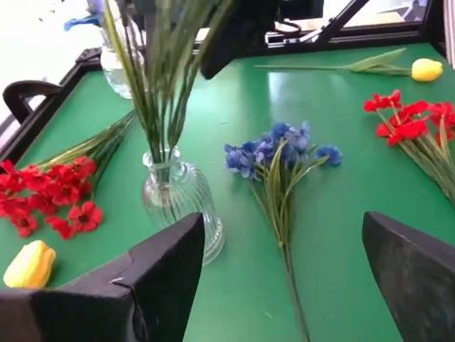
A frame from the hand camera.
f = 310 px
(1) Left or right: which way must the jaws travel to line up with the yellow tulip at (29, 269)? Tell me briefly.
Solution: Left, no doubt.
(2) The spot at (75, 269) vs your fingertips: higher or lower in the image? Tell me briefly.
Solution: The spot at (75, 269) is lower in the image.
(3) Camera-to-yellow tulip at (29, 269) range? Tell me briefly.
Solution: 29.5 cm.
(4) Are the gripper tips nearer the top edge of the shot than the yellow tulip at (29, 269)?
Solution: Yes.
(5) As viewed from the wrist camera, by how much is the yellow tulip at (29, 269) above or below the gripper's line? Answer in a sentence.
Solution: You need 13.2 cm down.
